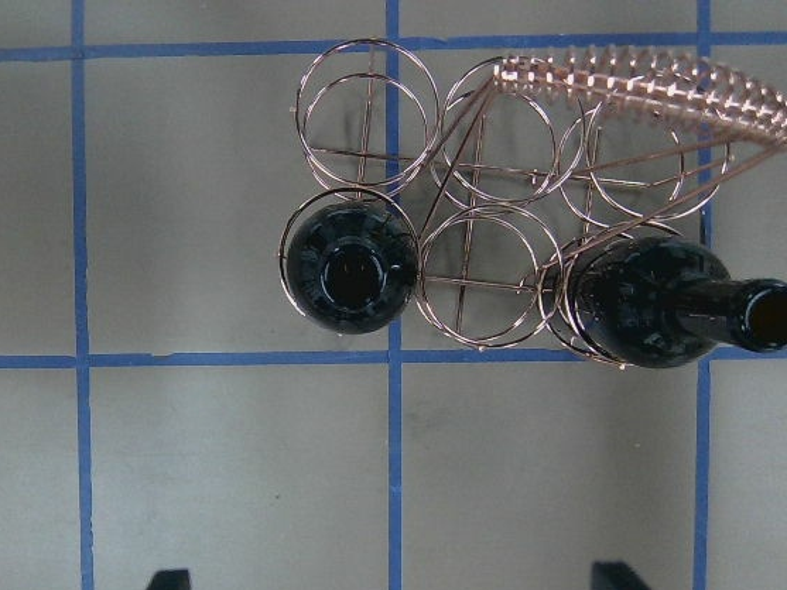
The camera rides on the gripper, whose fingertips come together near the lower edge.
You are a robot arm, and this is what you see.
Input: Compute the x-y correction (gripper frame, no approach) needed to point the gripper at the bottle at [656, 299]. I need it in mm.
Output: It's 146 millimeters to the right and 62 millimeters up.
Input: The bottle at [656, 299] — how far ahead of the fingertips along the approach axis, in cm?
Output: The bottle at [656, 299]: 17.1 centimeters.
